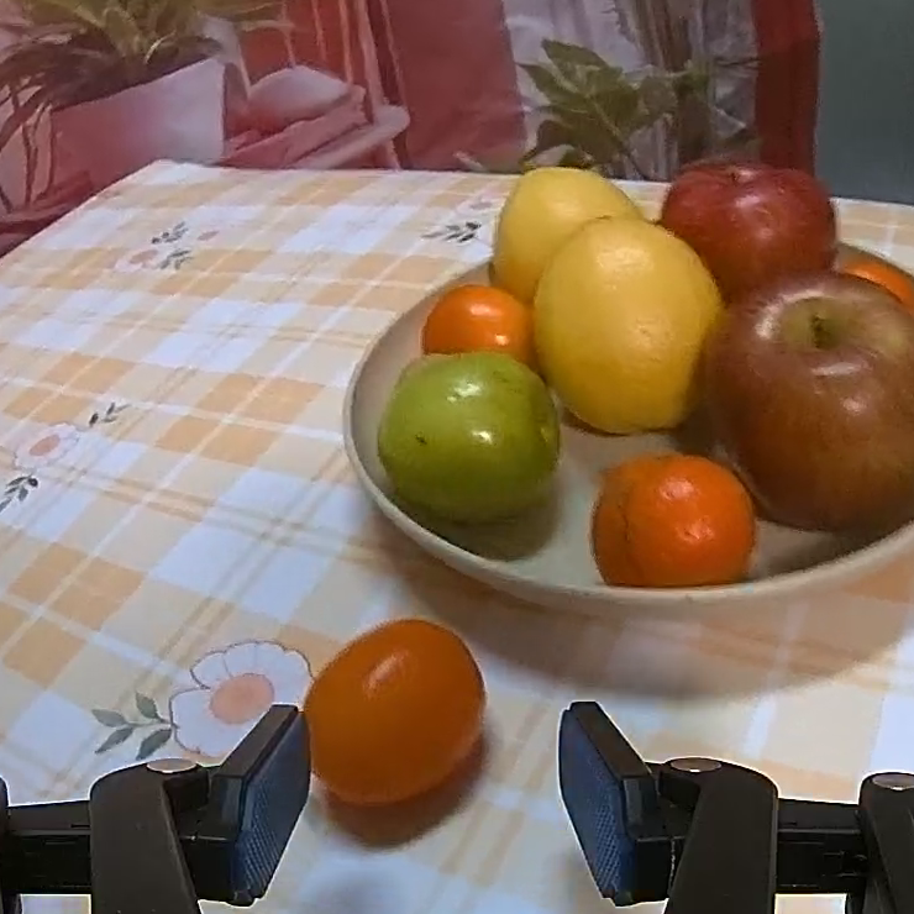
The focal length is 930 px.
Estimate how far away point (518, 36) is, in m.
0.75
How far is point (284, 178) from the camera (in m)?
0.55
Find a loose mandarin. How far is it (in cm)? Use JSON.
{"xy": [393, 709], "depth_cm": 18.5}
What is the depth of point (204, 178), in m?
0.58
